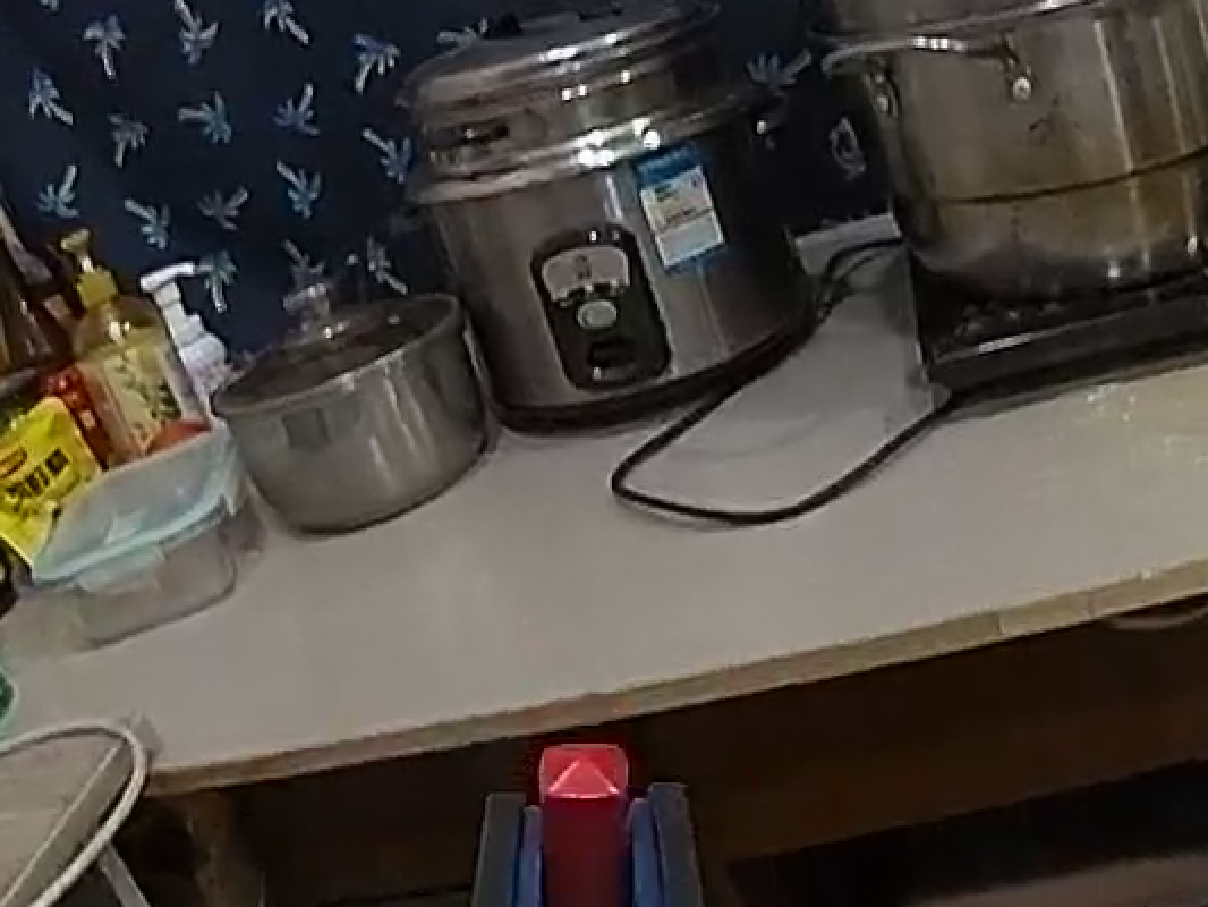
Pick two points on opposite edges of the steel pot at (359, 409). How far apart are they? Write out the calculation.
Actual span ≈ 17.6 cm
Opposite edges: (241, 458), (470, 343)
Span in the image = √((470 − 241)² + (458 − 343)²) = 256 px
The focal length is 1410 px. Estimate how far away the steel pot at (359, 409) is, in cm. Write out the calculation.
Distance from the camera = focal length × actual span / span in the image = 1410 × 17.6 / 256 = 96.9 cm
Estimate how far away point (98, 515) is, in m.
0.95
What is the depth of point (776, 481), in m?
0.80
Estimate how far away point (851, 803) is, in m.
0.78
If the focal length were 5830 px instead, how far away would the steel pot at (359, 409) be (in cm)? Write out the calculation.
Distance from the camera = focal length × actual span / span in the image = 5830 × 17.6 / 256 = 400.8 cm
